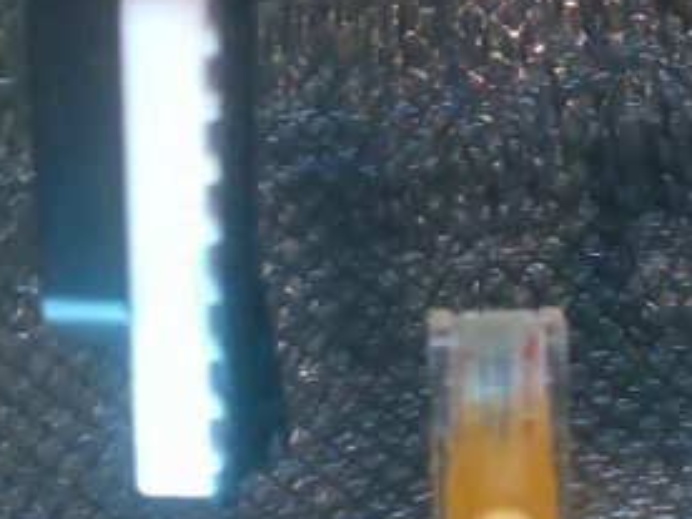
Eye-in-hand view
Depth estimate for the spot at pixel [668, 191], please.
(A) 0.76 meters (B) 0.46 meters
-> B
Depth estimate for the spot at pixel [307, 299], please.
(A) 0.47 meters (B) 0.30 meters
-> A
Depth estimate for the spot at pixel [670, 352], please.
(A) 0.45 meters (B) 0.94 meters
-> A
